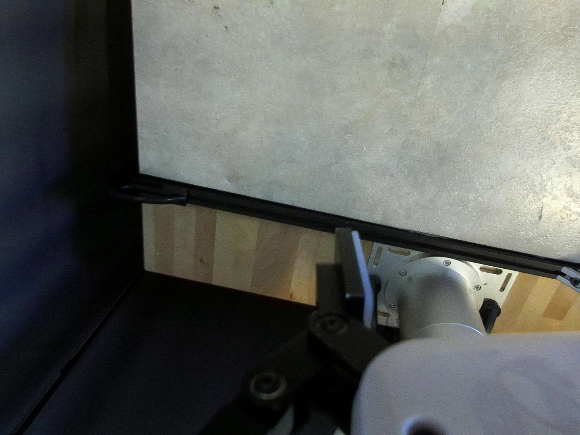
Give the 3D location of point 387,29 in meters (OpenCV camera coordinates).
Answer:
(0.096, -0.185, 0.416)

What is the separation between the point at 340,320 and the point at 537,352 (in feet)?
0.144

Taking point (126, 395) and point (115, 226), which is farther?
point (115, 226)

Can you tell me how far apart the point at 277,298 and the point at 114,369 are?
1.342 feet

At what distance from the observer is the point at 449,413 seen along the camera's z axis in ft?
0.217

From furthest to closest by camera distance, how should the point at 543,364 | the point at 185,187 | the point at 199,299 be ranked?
the point at 199,299, the point at 185,187, the point at 543,364

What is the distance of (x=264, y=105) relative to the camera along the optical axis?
471 mm

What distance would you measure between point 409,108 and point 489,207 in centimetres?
15.3

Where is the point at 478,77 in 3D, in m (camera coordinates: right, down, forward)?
(0.190, -0.141, 0.422)

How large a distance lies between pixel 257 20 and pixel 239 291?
0.380 meters

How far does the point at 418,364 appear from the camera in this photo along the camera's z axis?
0.075m

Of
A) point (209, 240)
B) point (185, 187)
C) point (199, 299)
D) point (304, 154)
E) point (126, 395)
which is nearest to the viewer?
point (304, 154)

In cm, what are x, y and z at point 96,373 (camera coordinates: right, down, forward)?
(-36.1, 29.2, 79.8)

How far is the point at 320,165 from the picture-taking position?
0.494 meters

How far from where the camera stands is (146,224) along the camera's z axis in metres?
0.583

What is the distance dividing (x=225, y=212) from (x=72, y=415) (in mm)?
484

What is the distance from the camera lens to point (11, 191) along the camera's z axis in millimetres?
527

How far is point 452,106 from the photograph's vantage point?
1.442 ft

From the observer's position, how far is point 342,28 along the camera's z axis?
0.422 m

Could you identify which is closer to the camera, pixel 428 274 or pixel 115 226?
pixel 428 274

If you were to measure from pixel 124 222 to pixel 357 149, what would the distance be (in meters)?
0.555

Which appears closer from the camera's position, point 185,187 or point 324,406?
point 324,406

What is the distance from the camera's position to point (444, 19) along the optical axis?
404 mm
